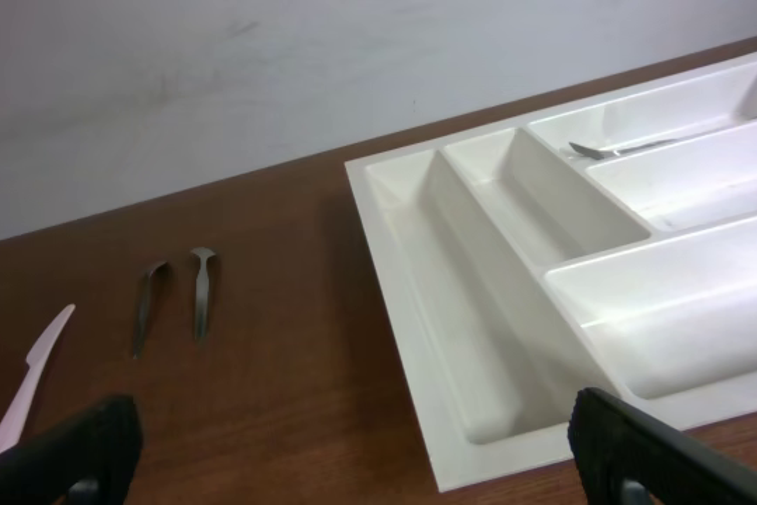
Operator: Report fingertip-to-pale pink knife range. Report lengths in centimeters. A rough figure will do.
Robot: Approximately 36 cm.
Operator: Give me the side offset to the metal utensil @ x=199, y=251, measured from the fingertips. Report lengths in centimeters. A rough figure will do.
Robot: Something like 17 cm to the left.
Operator: What forward distance along the gripper's axis separates the fingertips from the metal utensil @ x=199, y=251 (centimeters)? A rough figure will do.
Robot: About 36 cm, forward only.
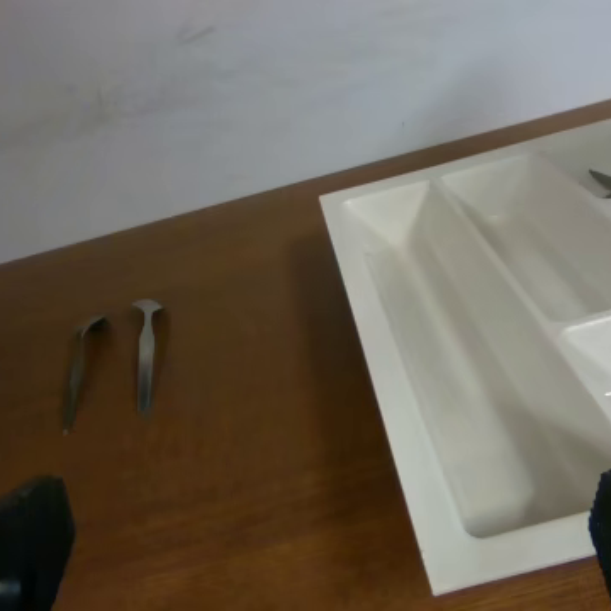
Operator: Report fingertip-to-metal utensil @ x=143, y=304 range. Report lengths in centimeters. A rough figure will do.
Robot: Approximately 41 cm.
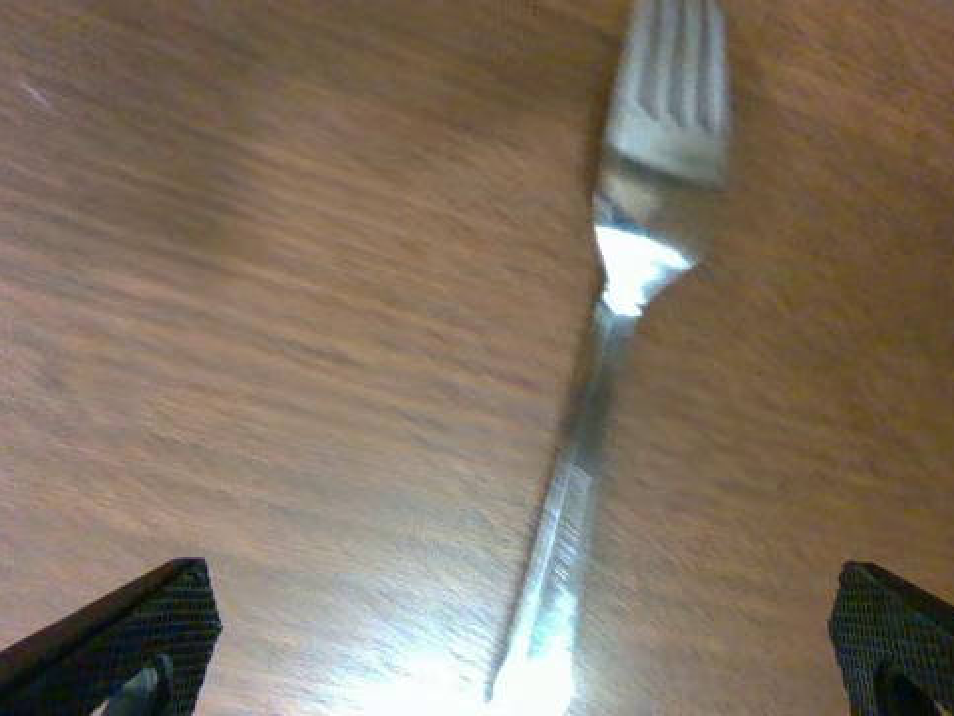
Operator: Report fingertip-to-fork range. Report lengths in centimeters. A rough figure will do.
Robot: Approximately 10 cm.
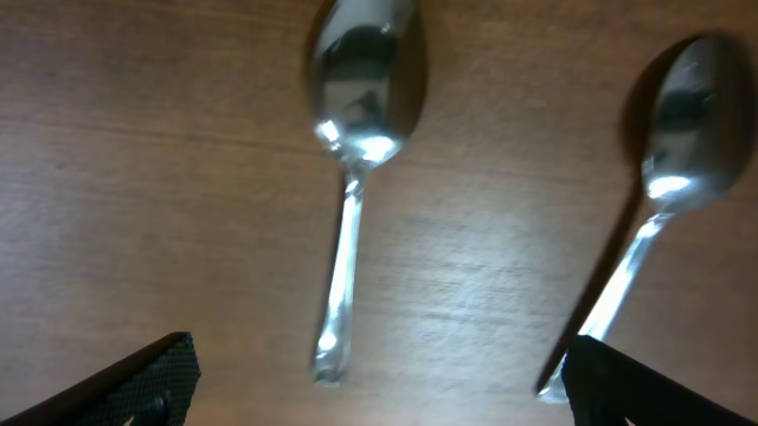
Operator: Report fingertip-to-shiny metal spoon @ x=699, y=153 range. Report lengths in centimeters. A rough figure will do.
Robot: Approximately 14 cm.
